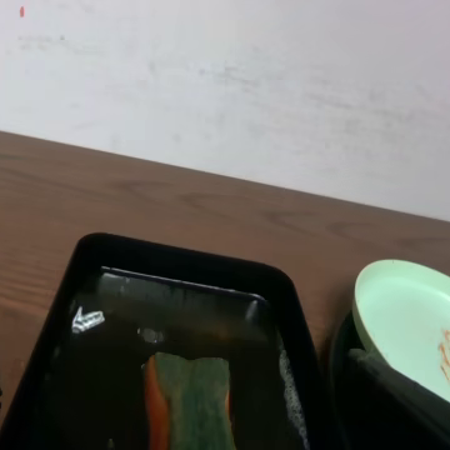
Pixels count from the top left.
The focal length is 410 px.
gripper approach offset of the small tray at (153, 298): 218 mm.
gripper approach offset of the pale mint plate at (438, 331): 218 mm.
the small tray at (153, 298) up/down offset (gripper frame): Down by 139 mm.
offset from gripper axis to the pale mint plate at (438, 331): Right by 247 mm / down by 177 mm.
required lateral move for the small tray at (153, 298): Left.
